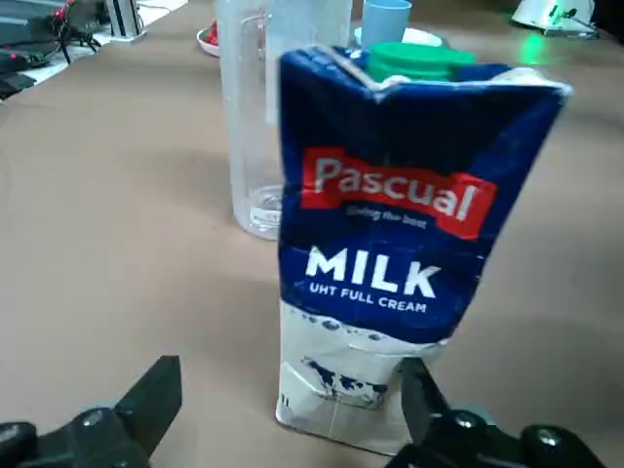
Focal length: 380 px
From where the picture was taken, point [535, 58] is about 0.85 m away.
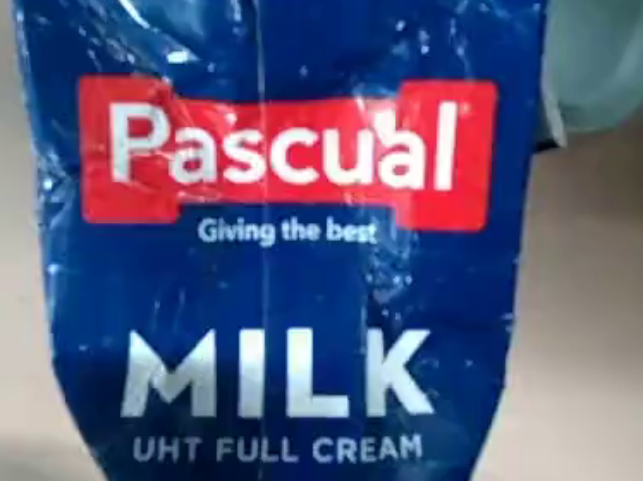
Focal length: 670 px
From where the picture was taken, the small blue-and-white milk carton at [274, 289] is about 0.07 m away.
